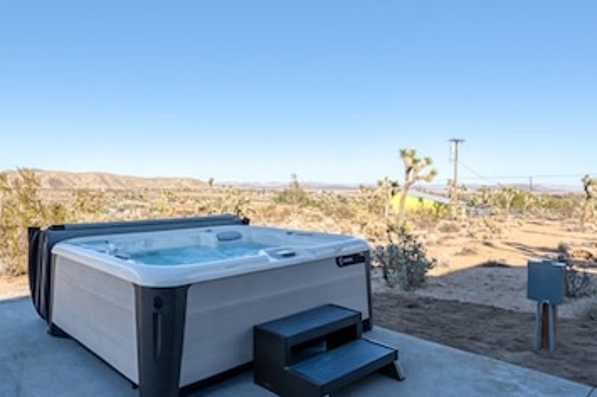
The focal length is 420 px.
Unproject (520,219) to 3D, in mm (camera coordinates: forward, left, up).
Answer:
(27342, -12520, -1114)

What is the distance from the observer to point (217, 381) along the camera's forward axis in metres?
3.25

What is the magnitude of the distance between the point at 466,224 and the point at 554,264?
57.0 feet

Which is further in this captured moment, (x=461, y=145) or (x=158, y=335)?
(x=461, y=145)

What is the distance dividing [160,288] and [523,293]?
7205 mm

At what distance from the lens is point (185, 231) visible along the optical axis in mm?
5420

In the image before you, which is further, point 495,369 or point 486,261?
point 486,261

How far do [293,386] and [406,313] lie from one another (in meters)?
3.37

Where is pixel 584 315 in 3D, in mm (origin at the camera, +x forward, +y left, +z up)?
(6401, -3665, -1522)

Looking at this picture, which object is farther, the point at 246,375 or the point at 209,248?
the point at 209,248

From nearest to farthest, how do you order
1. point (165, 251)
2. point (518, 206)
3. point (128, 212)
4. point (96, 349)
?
point (96, 349) → point (165, 251) → point (128, 212) → point (518, 206)

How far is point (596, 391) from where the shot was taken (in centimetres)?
371

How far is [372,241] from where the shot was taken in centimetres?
1483

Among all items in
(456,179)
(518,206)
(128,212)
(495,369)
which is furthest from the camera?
(518,206)

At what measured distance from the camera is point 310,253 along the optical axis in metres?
3.83

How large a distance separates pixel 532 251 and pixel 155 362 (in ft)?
47.1

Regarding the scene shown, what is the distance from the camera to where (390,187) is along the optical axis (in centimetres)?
2288

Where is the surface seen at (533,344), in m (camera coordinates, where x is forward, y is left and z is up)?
(4.95, -2.37, -1.50)

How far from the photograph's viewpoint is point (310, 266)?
3869mm

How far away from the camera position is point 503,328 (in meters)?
5.62

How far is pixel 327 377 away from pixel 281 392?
40 cm

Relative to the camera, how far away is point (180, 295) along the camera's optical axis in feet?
9.22

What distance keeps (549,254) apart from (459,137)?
61.7ft
